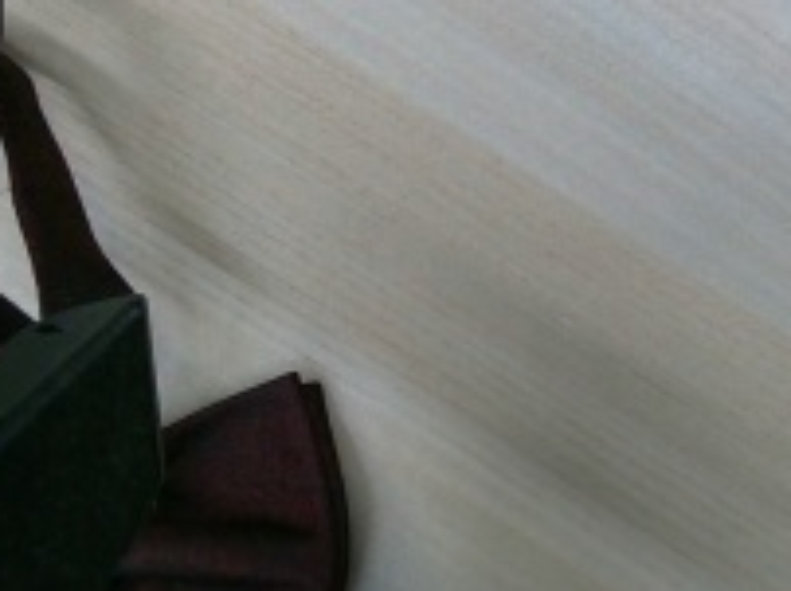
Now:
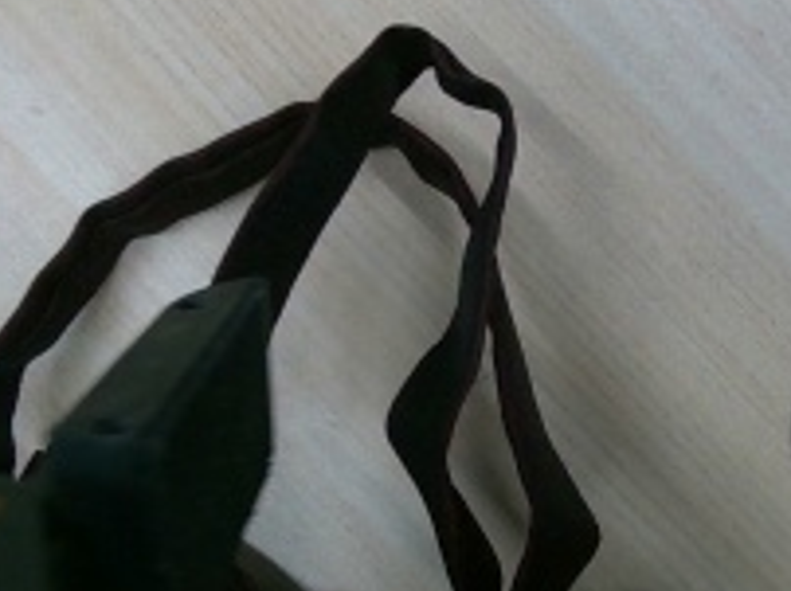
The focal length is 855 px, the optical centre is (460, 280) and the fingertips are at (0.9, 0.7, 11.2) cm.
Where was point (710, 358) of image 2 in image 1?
[289, 158]
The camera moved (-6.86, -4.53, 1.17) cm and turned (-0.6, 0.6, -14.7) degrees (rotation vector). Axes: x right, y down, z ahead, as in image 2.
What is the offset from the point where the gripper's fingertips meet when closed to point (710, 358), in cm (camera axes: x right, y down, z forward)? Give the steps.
Match in image 1: (289, 158)
Lens distortion: small
Without the rotation = (289, 158) rotated by (0.6, -0.6, 14.7) degrees = (317, 108)
Parallax in x = 317 - 710 = -393 px
Pixels from centre = 317 - 460 = -143 px
Depth = (focal length × move right - pixels from centre × move ahead) / parallax = (855 × (-6.86) - (-143) × 1.17) / (-393) = (-5865.3 - (-167.31)) / (-393) = -5697.99 / (-393) = 14.5 cm
Right of the camera = (x - centre x) × depth / focal length = (710 - 460) × 14.5 / 855 = 4.2 cm
Down from the camera = (y - centre y) × depth / focal length = (358 - 280) × 14.5 / 855 = 1.3 cm
Offset = (right, down, depth) - fingertips = (4.2, 1.3, 14.5) - (0.9, 0.7, 11.2) = (3.3, 0.6, 3.3) cm
Is that point where the fingertips would close? no
